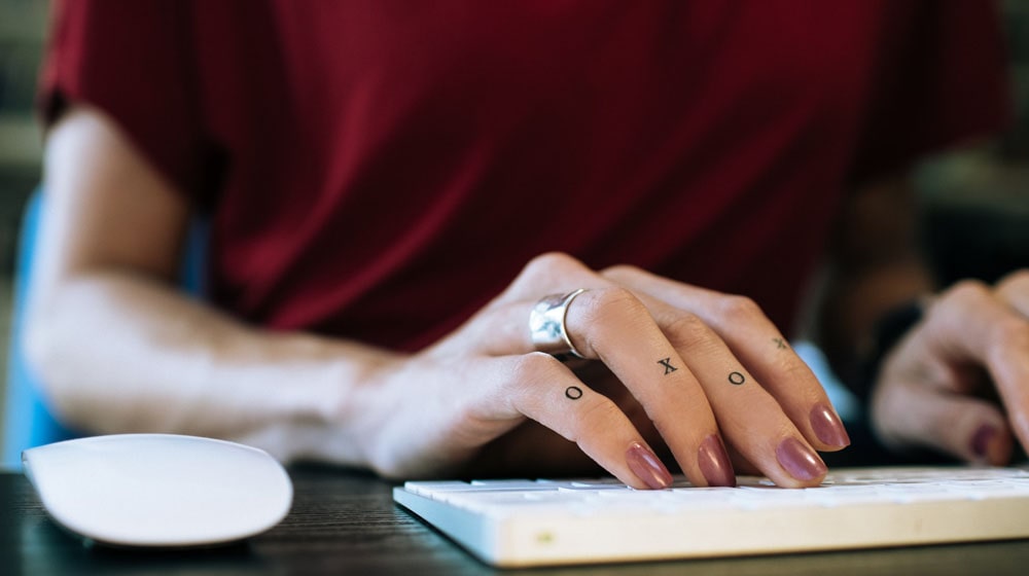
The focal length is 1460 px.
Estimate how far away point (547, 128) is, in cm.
81.1
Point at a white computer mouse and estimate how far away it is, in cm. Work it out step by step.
Pixel: (160, 490)
Endpoints: (30, 479), (291, 496)
Size in pixels = sqrt((291 - 30)^2 + (496 - 479)^2) = 262 px
Actual size ≈ 8.0 cm
Distance = focal length * actual size / size in pixels = 1460 * 8.0 / 262 = 44.6 cm
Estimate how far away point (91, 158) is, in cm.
82.3
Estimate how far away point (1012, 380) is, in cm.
61.5
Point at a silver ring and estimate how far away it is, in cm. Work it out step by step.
Pixel: (553, 324)
Endpoints: (551, 353), (555, 294)
Size in pixels = sqrt((555 - 551)^2 + (353 - 294)^2) = 59 px
Actual size ≈ 2.2 cm
Distance = focal length * actual size / size in pixels = 1460 * 2.2 / 59 = 54.4 cm
